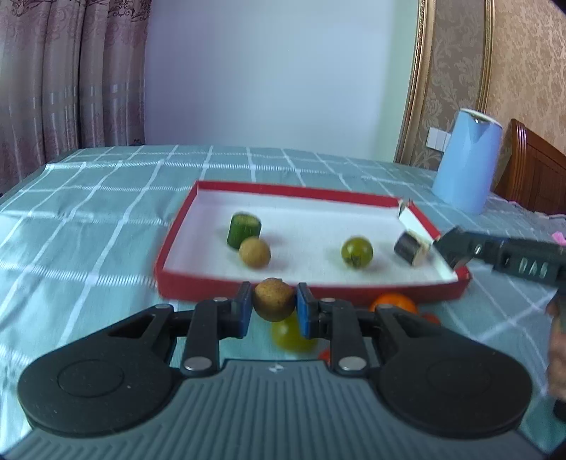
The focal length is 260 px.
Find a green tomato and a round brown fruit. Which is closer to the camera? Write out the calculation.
Green tomato: pixel (356, 251), depth ≈ 25.6 cm
Round brown fruit: pixel (273, 299), depth ≈ 13.4 cm
Compare the depths: 13.4 < 25.6
Closer: round brown fruit
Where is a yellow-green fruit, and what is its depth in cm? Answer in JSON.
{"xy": [290, 334], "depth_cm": 16.0}
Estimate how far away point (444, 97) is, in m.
0.84
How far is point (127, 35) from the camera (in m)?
0.82
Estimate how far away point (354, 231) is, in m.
0.34
